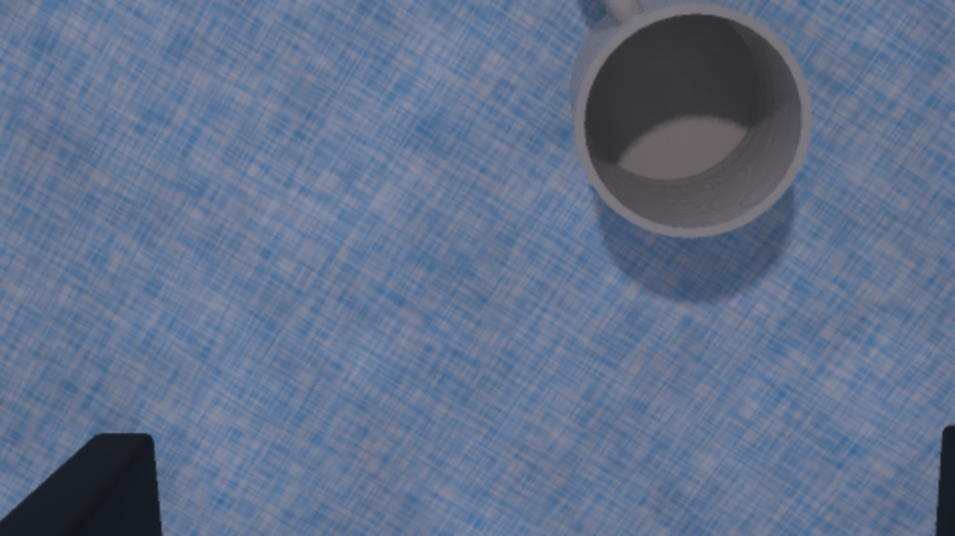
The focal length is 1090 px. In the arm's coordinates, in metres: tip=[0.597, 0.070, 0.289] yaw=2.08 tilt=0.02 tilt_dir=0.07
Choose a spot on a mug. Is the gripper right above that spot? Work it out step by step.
Mug: pixel (682, 103)
Spot straight below the gripper: (548, 108)
Gap right in the image ~ 0.049 m
Gap up in the image ~ 0.002 m
Image right, in the arm's axes = (cos(yaw), sin(yaw)) = (cos(2.08), sin(2.08)) = (-0.487, 0.873)
Image up, in the arm's axes = (-sin(yaw), cos(yaw)) = (-0.873, -0.487)
Move = gap right * image right + gap up * image up = 0.049 * (-0.487, 0.873) + 0.002 * (-0.873, -0.487) = (-0.026, 0.042) m
Target = tip + move = (0.597, 0.070) + (-0.026, 0.042) = (0.571, 0.112) m
Distance to move = sqrt((-0.026)**2 + 0.042**2) = 0.049 m
Lined up (within 0.02 m)? 0.049 >= 0.02, so no
